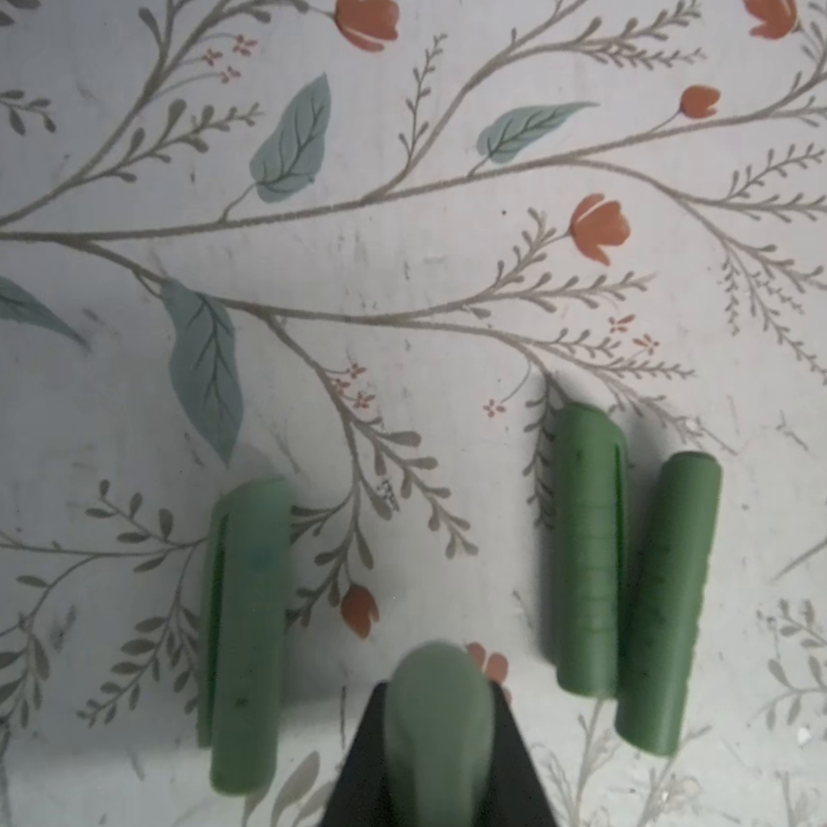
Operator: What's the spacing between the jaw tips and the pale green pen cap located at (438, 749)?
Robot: About 0.9 inches.
